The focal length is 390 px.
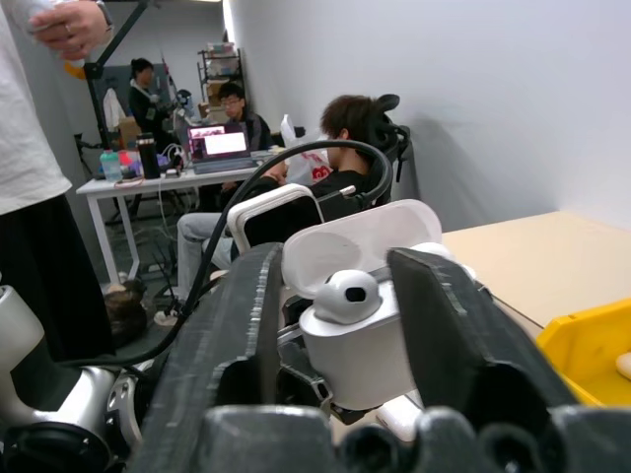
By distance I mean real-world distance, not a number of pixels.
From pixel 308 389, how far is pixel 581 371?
0.350 meters

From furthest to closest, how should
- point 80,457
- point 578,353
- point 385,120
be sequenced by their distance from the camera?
point 385,120 → point 578,353 → point 80,457

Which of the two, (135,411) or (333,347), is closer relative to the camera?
(333,347)

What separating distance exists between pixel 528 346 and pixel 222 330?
0.049 meters

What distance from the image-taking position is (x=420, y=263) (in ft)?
0.262

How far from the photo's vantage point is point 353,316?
13.0 centimetres

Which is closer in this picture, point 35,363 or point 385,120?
point 35,363

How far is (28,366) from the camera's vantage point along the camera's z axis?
25.4 cm

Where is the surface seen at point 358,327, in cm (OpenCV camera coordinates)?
(1.6, 3.1, 12.8)

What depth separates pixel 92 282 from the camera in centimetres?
93.0

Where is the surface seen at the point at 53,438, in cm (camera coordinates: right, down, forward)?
(-15.9, 12.7, 24.0)

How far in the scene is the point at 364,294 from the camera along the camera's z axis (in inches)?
5.32

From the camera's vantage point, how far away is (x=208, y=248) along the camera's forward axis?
0.243 m

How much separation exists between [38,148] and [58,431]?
28.65 inches

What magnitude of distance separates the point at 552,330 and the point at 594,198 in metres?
0.576

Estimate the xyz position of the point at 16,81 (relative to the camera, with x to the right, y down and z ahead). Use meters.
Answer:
(-0.557, -0.291, 0.734)

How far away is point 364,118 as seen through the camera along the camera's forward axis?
1.294 m

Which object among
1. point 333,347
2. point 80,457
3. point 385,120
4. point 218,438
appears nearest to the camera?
point 218,438

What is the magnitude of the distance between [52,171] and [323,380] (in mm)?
876

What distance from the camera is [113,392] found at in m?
0.282

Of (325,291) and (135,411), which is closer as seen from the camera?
(325,291)

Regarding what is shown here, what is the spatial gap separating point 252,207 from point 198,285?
8.1 cm

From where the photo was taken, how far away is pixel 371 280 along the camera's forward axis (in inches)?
5.47
